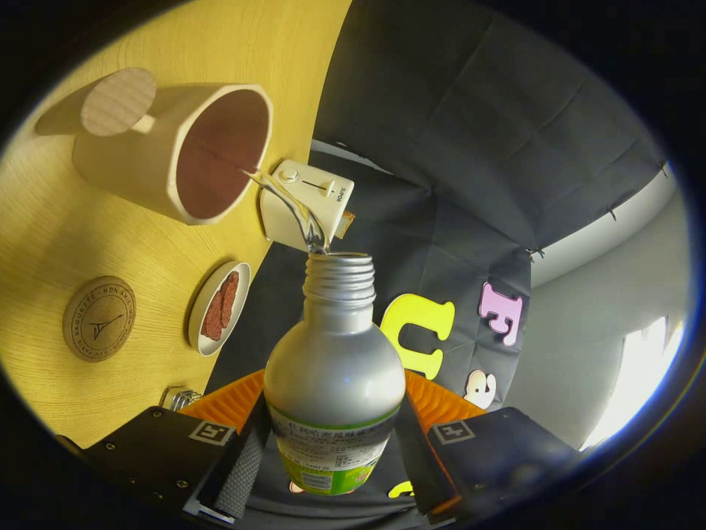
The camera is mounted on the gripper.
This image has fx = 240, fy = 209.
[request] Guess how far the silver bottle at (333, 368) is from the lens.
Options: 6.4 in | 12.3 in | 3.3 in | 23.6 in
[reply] 3.3 in
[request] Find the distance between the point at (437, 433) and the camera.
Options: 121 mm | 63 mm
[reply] 63 mm
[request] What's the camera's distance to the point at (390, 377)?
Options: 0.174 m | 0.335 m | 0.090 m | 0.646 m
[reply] 0.090 m
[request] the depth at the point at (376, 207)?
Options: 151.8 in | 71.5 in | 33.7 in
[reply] 33.7 in
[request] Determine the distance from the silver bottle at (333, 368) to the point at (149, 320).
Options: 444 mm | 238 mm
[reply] 238 mm
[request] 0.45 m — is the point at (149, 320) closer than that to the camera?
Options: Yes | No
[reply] Yes
